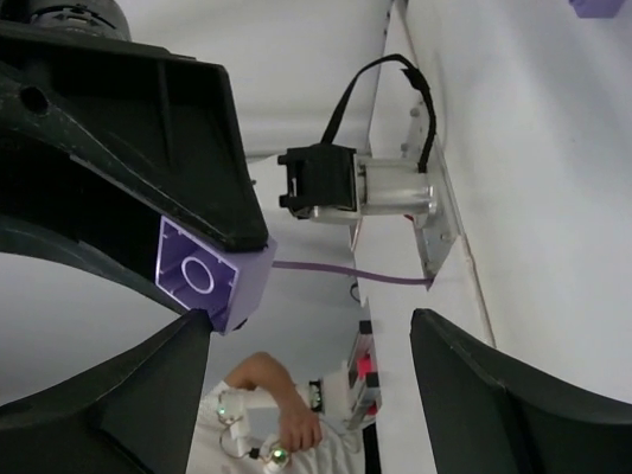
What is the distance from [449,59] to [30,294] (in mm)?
1415

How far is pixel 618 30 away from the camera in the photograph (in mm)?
238

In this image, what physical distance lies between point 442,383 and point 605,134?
0.679 ft

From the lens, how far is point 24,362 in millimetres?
1754

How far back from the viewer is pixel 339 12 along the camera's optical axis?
2.401 ft

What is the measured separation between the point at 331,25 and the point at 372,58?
0.314 feet

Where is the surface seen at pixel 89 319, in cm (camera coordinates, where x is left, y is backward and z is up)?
(74.9, -153.0, -27.3)

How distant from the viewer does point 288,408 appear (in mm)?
1023

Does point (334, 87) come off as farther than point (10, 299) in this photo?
No

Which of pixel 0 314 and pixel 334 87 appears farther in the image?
pixel 0 314

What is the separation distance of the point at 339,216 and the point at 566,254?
257 mm

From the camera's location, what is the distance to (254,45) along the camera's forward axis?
30.33 inches

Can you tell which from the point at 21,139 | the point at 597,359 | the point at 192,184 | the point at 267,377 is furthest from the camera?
the point at 267,377

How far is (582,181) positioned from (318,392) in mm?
1005

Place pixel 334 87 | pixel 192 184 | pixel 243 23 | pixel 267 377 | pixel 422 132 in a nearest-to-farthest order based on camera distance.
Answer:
pixel 192 184 < pixel 422 132 < pixel 243 23 < pixel 334 87 < pixel 267 377

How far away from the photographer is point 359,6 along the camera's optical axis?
0.724m

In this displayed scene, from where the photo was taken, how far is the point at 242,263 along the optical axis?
13.5cm

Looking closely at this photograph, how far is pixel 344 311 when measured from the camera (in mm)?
1594

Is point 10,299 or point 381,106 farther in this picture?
point 10,299

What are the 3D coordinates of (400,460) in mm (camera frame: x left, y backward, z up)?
(-135, -737, -360)

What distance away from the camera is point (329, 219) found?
0.512 metres

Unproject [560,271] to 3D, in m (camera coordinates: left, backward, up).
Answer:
(-0.155, -0.294, -0.022)

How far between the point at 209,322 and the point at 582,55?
0.845 feet
